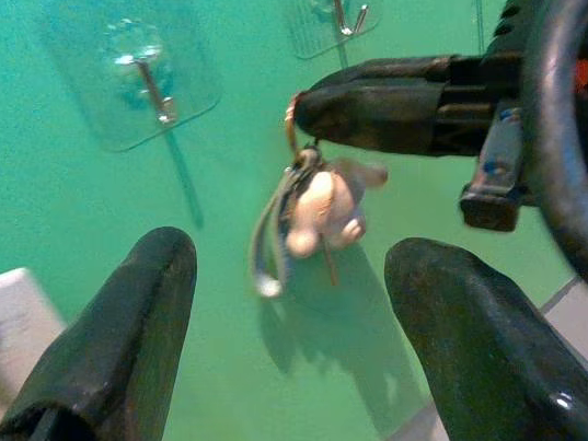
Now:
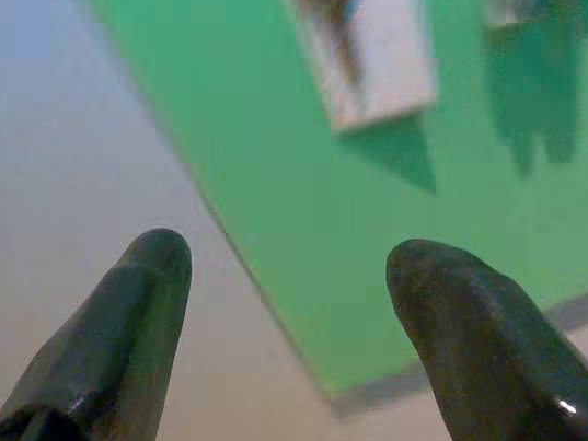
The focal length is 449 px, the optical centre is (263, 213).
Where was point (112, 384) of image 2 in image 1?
on the gripper
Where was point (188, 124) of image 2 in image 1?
out of view
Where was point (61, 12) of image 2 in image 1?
out of view
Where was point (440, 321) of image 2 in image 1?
on the gripper
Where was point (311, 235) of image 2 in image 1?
out of view
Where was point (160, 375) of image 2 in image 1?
on the gripper
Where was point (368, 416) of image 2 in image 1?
out of view
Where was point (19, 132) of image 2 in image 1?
out of view
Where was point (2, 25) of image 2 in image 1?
out of view
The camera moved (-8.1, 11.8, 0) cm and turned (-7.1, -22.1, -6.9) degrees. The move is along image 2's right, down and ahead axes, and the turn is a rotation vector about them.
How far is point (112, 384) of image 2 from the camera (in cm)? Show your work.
Match in image 1: it moves with the camera, so can't triangulate
Depth by eye ≈ 5.9 cm
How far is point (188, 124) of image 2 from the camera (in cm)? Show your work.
Match in image 1: out of view, so can't triangulate
Depth by eye ≈ 21.6 cm
